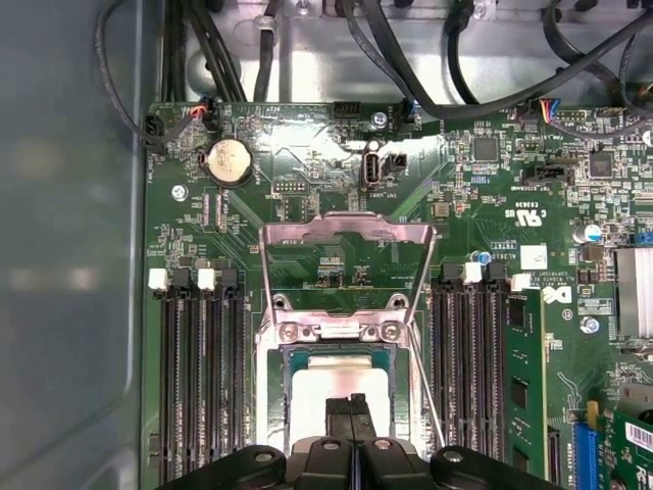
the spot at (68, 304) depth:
13 cm.
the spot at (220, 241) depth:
19 cm.
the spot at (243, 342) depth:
18 cm.
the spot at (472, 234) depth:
19 cm.
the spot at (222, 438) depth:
18 cm.
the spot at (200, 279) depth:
17 cm.
